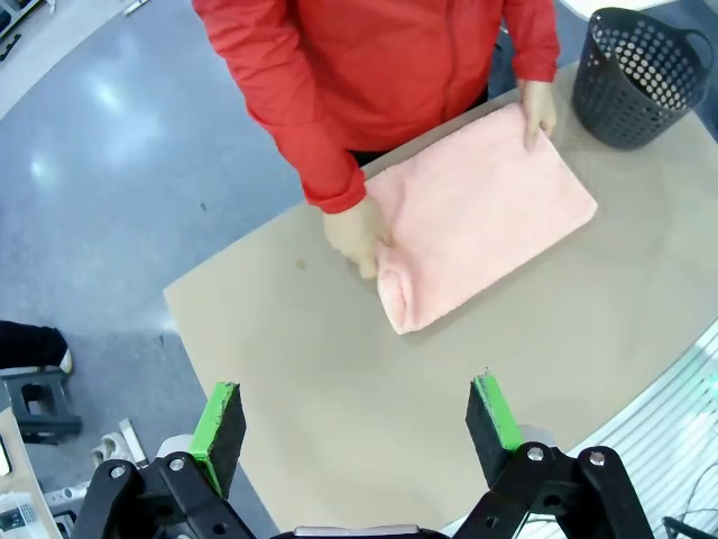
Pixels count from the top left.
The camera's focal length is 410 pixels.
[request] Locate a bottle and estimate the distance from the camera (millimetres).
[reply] There isn't a bottle in this view.
